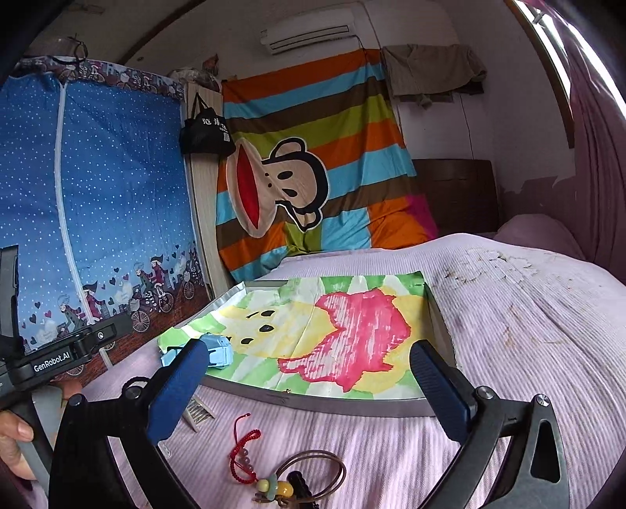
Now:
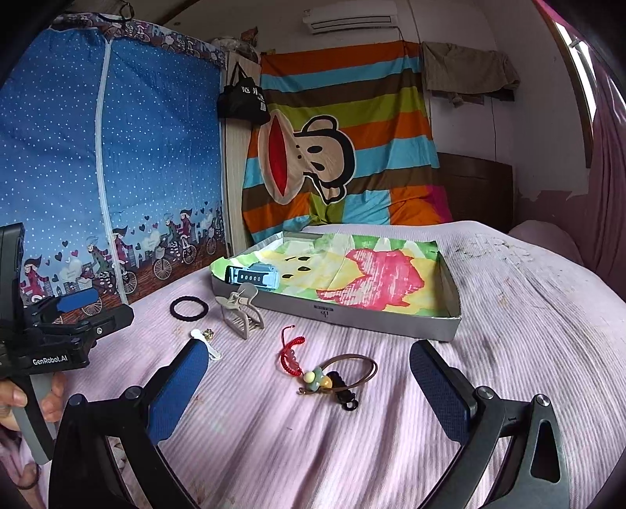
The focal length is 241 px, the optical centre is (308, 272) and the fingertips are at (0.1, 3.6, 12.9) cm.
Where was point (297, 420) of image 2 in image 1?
out of view
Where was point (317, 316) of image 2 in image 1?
[276, 401]
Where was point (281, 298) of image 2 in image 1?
[229, 385]
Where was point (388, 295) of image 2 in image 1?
[365, 357]
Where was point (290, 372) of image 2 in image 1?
[240, 480]
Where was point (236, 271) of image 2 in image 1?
[176, 353]
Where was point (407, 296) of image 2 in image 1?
[390, 353]
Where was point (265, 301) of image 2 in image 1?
[215, 384]
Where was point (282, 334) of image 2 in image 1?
[234, 427]
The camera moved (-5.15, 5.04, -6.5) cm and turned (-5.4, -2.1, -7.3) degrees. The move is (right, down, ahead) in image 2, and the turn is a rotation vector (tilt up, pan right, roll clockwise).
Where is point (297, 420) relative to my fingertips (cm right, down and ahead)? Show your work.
Same point in image 1: out of view, so can't triangulate
Depth by eye ≈ 17.5 cm
Right of the camera ≈ -1.0 cm
Down from the camera ≈ 12.4 cm
From the fingertips = (right, down, depth) - fingertips = (-1.0, 12.4, 17.5) - (0.1, 3.6, 12.9) = (-1.1, 8.8, 4.6) cm
Would closing now pinch that exact spot? no
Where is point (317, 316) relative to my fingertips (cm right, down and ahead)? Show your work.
Same point in image 1: (276, 401)
Lens distortion: too large to triangulate
Depth by eye ≈ 29.3 cm
Right of the camera = (x - centre x) * depth / focal length = (317 - 308) * 29.3 / 241 = 1.1 cm
Down from the camera = (y - centre y) * depth / focal length = (316 - 272) * 29.3 / 241 = 5.3 cm
From the fingertips = (right, down, depth) - fingertips = (1.1, 5.3, 29.3) - (0.1, 3.6, 12.9) = (1.0, 1.7, 16.4) cm
Would closing now pinch that exact spot? no
